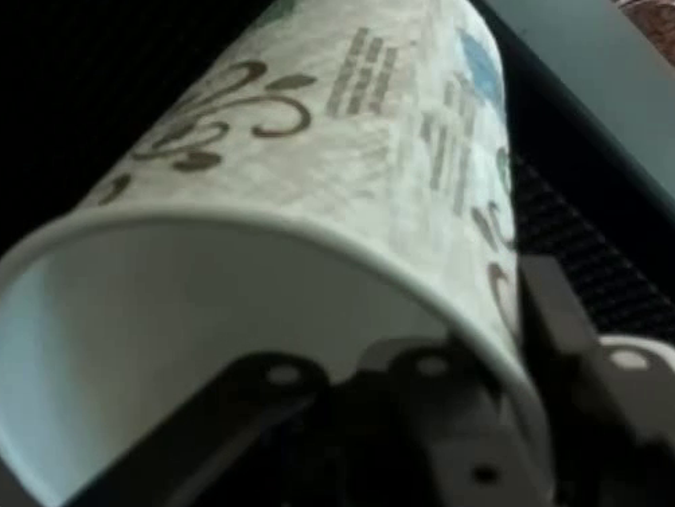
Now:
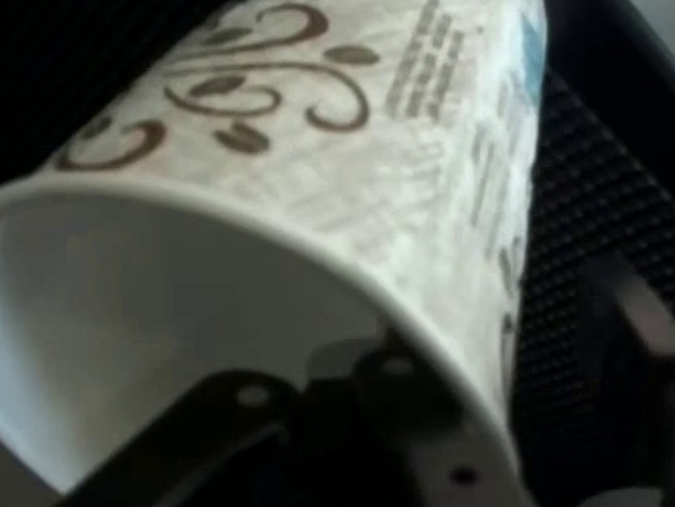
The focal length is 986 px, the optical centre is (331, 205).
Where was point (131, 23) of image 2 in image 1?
[128, 92]
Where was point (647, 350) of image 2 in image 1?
on the gripper
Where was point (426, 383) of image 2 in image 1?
on the gripper
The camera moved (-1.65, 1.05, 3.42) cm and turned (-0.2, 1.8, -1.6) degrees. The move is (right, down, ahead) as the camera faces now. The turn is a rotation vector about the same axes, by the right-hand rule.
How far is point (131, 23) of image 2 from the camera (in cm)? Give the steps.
Match in image 1: (128, 92)
Lens distortion: small
Without the rotation = (128, 92) rotated by (0.2, -1.8, 1.6) degrees = (99, 82)
Disparity in y = 82 - 23 = 59 px
Pixels from centre = 82 - 205 = -123 px
Depth = (focal length * move down - pixels from centre * move ahead) / disparity = (986 * 1.05 - (-123) * 3.42) / 59 = (1035.3 - (-420.66)) / 59 = 1455.96 / 59 = 24.7 cm
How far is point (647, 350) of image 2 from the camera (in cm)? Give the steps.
Match in image 1: it moves with the camera, so can't triangulate
Depth ≈ 13.5 cm
